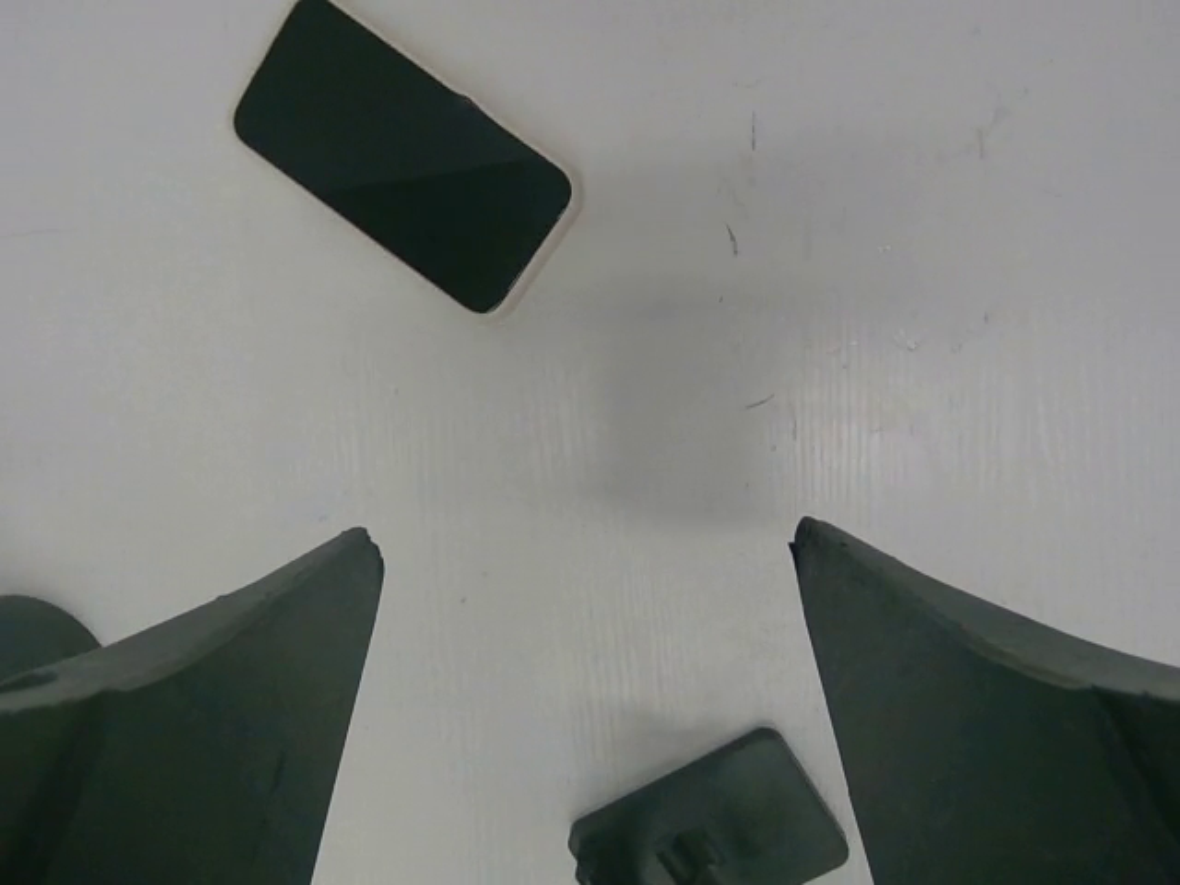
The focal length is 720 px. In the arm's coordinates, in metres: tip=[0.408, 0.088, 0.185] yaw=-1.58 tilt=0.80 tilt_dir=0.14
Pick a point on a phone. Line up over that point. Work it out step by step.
Phone: at (395, 148)
Where the gripper would land: (650, 456)
Gap right in the picture: about -0.108 m
Gap up in the picture: about 0.133 m
Picture right, in the arm's axes = (cos(yaw), sin(yaw)) = (cos(-1.58), sin(-1.58)) = (-0.009, -1.000)
Picture up, in the arm's axes = (-sin(yaw), cos(yaw)) = (1.000, -0.009)
Move = gap right * picture right + gap up * picture up = -0.108 * (-0.009, -1.000) + 0.133 * (1.000, -0.009) = (0.134, 0.107) m
New position = tip + move = (0.408, 0.088) + (0.134, 0.107) = (0.542, 0.195) m
Length of the move = sqrt(0.134^2 + 0.107^2) = 0.171 m
Already lined up (within 0.02 m)? 0.171 >= 0.02, so no
